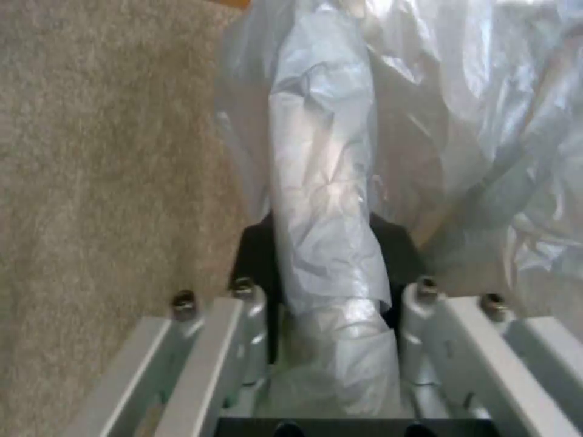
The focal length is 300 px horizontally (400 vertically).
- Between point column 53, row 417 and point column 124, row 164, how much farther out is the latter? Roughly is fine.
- 6 cm
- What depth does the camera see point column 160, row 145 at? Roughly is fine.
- 34 cm
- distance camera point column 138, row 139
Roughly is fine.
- 33 cm
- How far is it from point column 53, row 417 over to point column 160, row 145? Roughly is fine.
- 22 cm
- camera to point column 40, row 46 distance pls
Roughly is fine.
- 32 cm
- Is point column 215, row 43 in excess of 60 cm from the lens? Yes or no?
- no
